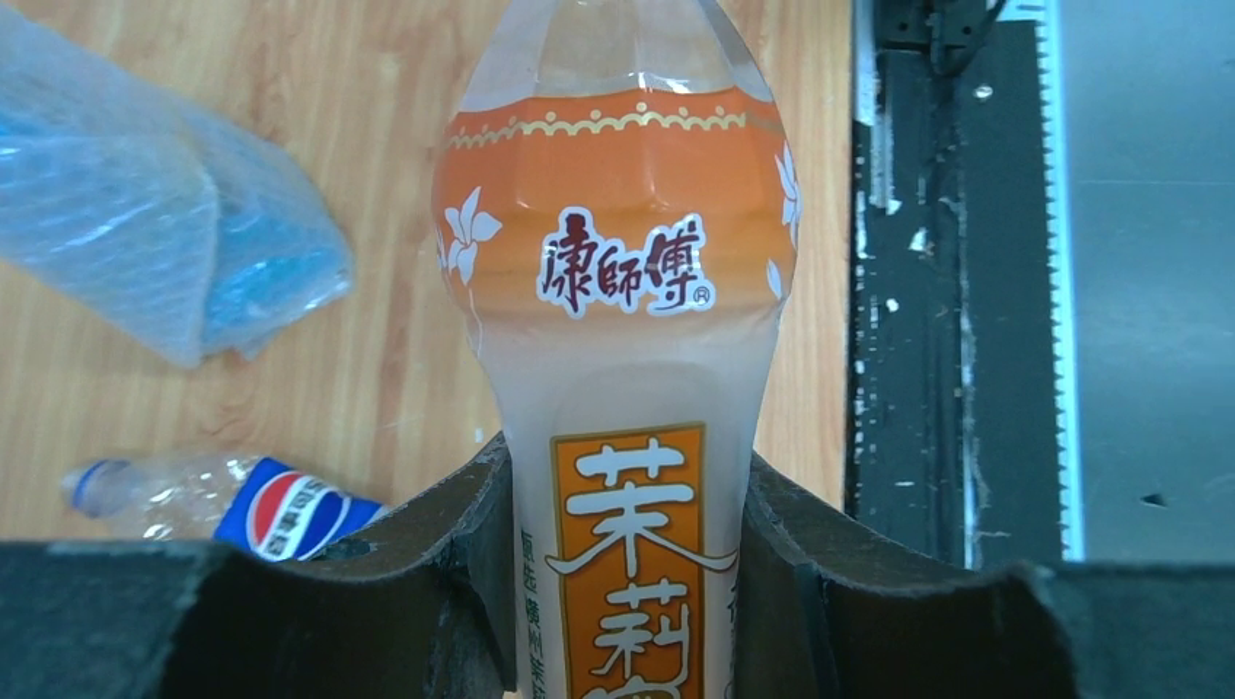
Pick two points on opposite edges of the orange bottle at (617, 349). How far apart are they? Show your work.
Physical size: about 4.0 cm
Endpoints: (475, 349), (772, 349)
Size in the image = 772 - 475 = 297 px
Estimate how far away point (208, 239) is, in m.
0.29
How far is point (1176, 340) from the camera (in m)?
0.37
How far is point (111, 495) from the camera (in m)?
0.33
